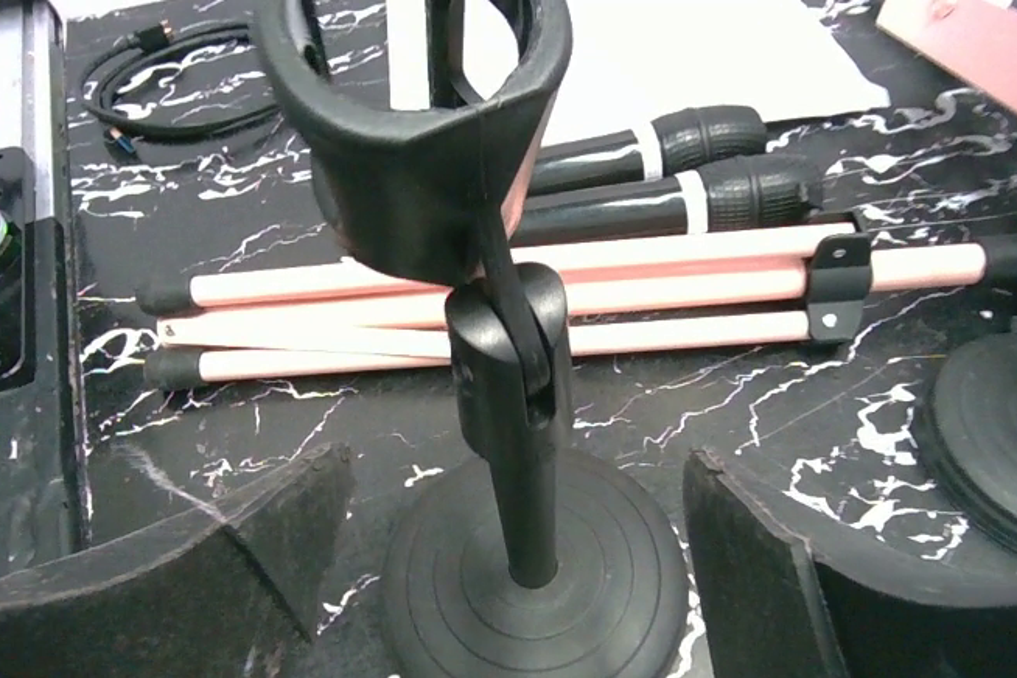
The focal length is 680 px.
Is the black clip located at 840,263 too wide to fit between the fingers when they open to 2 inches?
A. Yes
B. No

B

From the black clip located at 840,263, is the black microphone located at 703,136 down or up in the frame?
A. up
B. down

A

